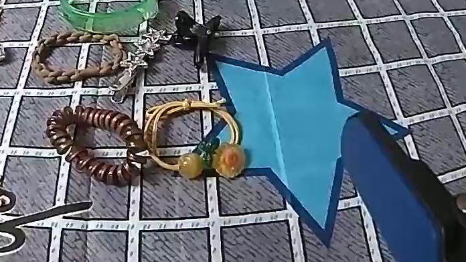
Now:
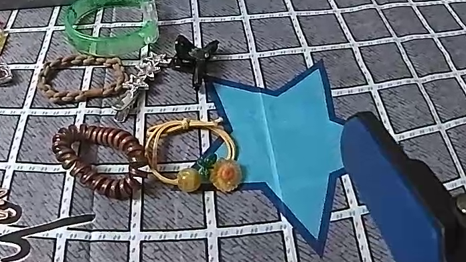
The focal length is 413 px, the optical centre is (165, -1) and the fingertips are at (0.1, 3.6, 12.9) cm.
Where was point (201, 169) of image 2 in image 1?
[202, 154]
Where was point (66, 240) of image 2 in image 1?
[62, 229]
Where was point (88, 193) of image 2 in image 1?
[84, 179]
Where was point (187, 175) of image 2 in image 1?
[188, 160]
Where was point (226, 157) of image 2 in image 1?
[229, 140]
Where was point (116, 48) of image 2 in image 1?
[113, 24]
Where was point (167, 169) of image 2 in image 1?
[167, 154]
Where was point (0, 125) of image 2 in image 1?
out of view
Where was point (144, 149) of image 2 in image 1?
[143, 132]
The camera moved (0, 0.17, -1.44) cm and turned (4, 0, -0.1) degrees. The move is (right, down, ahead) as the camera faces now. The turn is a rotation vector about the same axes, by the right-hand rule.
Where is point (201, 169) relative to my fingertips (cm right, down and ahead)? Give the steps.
Match in image 1: (202, 154)
Lens distortion: too large to triangulate
Depth ≈ 20.7 cm
Right of the camera ≈ 1.9 cm
Down from the camera ≈ 9.1 cm
Offset = (right, down, depth) − fingertips = (1.9, 9.1, 20.7) − (0.1, 3.6, 12.9) = (1.8, 5.5, 7.8) cm
Would closing now pinch that exact spot? no
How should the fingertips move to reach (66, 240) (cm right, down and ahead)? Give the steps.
Match in image 1: (62, 229)
Lens distortion: too large to triangulate
Depth ≈ 18.5 cm
Right of the camera ≈ -5.2 cm
Down from the camera ≈ 12.6 cm
Offset = (right, down, depth) − fingertips = (-5.2, 12.6, 18.5) − (0.1, 3.6, 12.9) = (-5.3, 9.0, 5.6) cm
Would closing now pinch that exact spot? no
